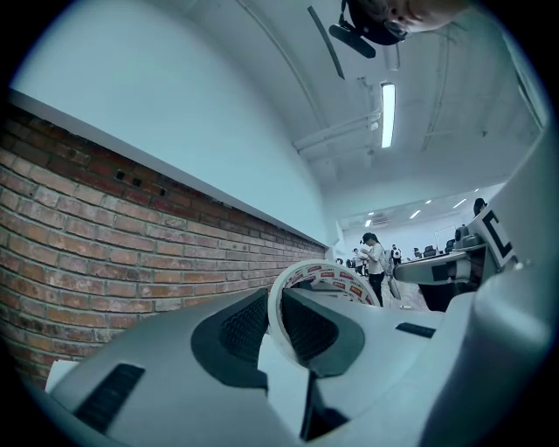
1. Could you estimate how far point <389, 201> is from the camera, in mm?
2650 mm.
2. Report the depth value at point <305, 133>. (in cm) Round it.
Maybe 204 cm.
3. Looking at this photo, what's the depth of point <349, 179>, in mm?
3210 mm.
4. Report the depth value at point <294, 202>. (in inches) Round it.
57 in from the camera.
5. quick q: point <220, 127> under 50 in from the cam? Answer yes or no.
Yes.
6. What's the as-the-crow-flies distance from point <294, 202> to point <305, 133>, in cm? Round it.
I get 153 cm.
